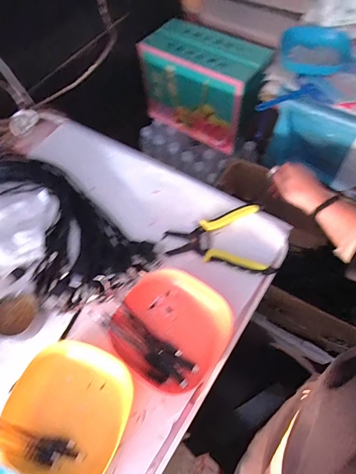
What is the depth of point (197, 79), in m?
0.84
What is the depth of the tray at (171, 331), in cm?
40.7
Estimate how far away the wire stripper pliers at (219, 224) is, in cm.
48.1
